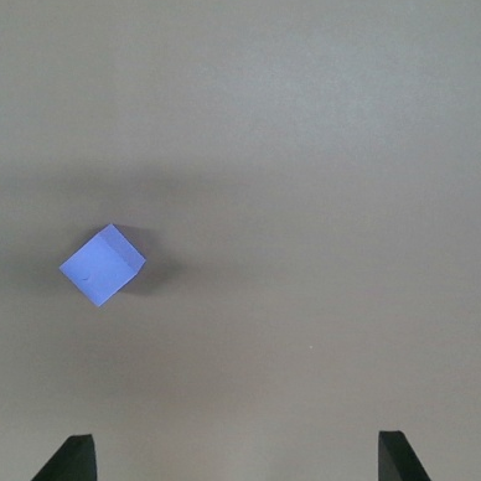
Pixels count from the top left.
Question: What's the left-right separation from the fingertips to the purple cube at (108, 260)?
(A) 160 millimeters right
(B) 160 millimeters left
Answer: B

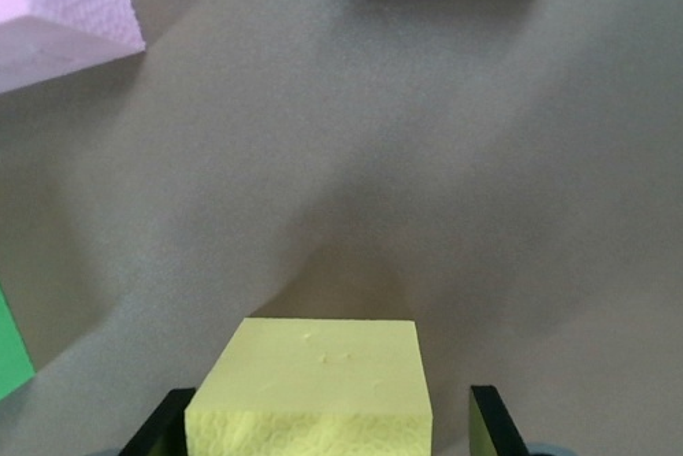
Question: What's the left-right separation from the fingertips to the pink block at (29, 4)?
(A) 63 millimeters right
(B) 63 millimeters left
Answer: B

